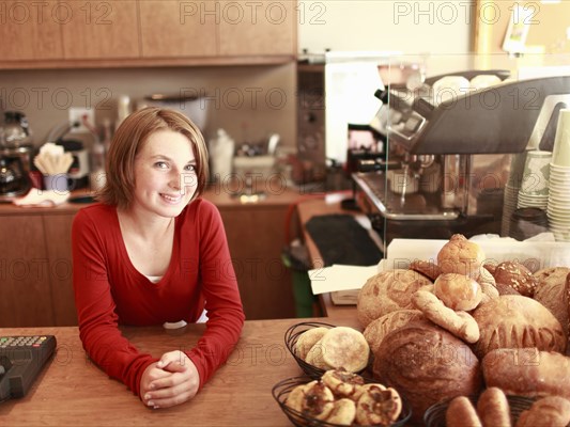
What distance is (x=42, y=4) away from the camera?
2761 mm

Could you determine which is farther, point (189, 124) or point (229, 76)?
point (229, 76)

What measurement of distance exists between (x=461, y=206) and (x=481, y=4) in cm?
151

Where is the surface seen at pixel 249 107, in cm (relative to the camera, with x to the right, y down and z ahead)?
(-19, -57, 321)

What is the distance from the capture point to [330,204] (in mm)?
2762

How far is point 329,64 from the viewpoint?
265cm

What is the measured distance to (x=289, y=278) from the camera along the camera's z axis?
9.43 ft

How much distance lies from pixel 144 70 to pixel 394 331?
2508 mm

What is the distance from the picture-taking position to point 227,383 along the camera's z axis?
3.71 ft

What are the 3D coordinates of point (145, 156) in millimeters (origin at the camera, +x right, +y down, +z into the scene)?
(-313, -129, 1345)

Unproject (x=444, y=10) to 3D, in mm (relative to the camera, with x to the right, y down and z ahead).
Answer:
(761, -973, 2850)

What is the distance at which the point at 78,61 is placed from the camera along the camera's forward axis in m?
2.84

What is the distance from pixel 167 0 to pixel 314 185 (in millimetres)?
1112

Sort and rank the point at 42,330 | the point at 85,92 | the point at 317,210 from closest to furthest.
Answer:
the point at 42,330 → the point at 317,210 → the point at 85,92

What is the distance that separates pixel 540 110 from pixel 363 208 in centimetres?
100

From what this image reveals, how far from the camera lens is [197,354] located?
1165mm

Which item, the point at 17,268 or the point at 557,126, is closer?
the point at 557,126

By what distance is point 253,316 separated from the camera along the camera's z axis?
2.91 m

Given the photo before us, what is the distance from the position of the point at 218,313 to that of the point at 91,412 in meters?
0.38

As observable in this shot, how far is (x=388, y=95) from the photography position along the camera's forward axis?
171 cm

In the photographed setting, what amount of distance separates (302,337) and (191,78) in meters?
2.28

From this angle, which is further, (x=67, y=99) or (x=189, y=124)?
(x=67, y=99)

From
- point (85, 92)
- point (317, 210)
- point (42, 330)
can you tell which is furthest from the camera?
point (85, 92)
